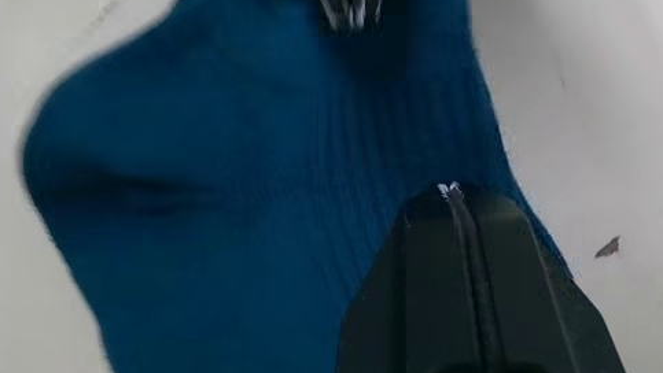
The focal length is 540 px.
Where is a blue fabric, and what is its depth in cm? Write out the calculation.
Location: (221, 170)
Edges: (74, 279), (492, 112)
Apparent size = √((492 - 74)² + (279 - 112)²) = 450 px
Physical size ≈ 9.4 cm
Distance from the camera = focal length × physical size / apparent size = 540 × 9.4 / 450 = 11.3 cm
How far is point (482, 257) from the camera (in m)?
0.069
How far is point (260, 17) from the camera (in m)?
0.126
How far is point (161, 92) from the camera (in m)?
0.118
